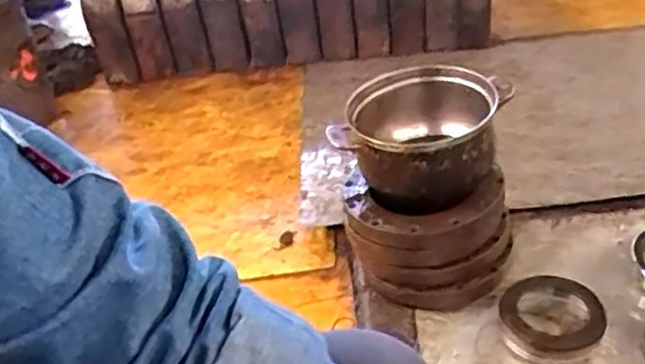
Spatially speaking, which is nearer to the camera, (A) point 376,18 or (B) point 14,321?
(B) point 14,321

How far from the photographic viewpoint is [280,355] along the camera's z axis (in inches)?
12.75

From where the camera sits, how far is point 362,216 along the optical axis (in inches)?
39.77

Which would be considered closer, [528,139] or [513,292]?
[513,292]

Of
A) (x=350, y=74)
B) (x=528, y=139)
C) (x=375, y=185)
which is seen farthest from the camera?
(x=350, y=74)

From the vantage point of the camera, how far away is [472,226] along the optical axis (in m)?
0.935

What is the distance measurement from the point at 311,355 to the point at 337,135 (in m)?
0.718

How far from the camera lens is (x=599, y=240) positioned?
104.9 cm

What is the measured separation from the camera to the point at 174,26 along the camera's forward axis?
6.047ft

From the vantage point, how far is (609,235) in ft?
3.423

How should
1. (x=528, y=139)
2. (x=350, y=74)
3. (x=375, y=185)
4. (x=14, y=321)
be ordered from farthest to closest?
(x=350, y=74) → (x=528, y=139) → (x=375, y=185) → (x=14, y=321)

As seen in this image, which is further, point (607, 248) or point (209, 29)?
point (209, 29)

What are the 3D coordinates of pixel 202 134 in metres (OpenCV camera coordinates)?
(-0.281, -0.112, 1.706)

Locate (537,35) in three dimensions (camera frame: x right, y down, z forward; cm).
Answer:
(56.1, -38.0, 177.8)

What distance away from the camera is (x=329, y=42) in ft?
6.247

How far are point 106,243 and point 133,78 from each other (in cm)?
165.1

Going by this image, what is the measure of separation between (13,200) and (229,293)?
0.354 ft

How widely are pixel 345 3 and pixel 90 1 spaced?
25.61 inches

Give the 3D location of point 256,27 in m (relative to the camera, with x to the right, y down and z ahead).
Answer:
(-0.163, -0.396, 1.845)

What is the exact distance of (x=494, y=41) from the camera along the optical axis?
1.839m

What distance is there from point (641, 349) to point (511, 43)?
42.13 inches

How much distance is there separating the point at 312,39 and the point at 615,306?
3.932 feet

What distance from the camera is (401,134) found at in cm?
113.7
